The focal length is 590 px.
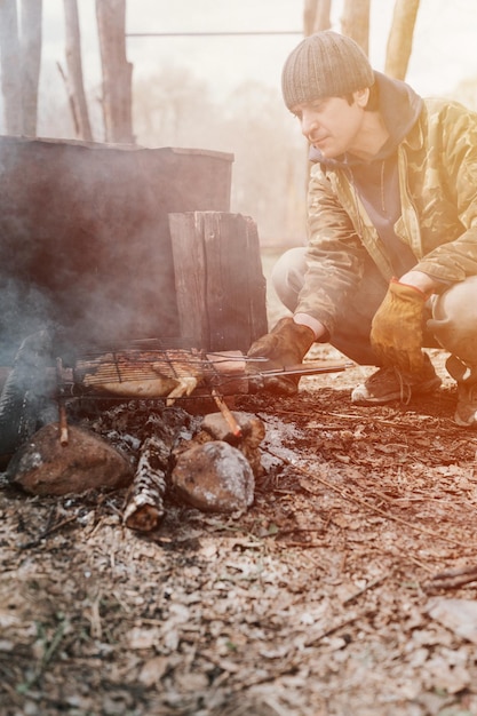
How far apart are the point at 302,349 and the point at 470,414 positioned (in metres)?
0.96

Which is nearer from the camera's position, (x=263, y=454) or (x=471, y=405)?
(x=263, y=454)

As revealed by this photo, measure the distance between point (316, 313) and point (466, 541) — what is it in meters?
1.58

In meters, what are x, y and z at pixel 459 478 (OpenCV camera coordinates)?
(0.95, 0.52, 2.53)

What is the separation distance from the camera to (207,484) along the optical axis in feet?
6.98

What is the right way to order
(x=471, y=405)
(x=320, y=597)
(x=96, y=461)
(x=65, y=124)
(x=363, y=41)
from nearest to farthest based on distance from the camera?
1. (x=320, y=597)
2. (x=96, y=461)
3. (x=471, y=405)
4. (x=363, y=41)
5. (x=65, y=124)

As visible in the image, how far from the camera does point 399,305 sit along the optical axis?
9.32 ft

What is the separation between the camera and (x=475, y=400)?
10.3 feet

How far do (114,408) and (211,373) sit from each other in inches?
19.0

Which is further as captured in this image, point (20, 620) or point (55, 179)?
point (55, 179)

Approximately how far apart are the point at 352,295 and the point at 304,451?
1.17 meters

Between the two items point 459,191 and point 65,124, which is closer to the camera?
point 459,191

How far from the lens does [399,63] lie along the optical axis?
540 centimetres

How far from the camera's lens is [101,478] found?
2188 mm

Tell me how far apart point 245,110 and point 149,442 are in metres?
46.6

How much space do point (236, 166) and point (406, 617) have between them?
42.3m

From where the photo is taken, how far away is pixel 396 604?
1.71m

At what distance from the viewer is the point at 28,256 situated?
3730mm

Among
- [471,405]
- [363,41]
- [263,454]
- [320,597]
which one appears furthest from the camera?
[363,41]

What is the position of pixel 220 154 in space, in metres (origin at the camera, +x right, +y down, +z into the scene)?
(-0.13, -1.41, 4.09)

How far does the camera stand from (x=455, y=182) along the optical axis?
296cm

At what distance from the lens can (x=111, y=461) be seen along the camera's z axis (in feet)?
7.22

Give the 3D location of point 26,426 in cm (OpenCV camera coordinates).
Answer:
(-87, 28, 241)
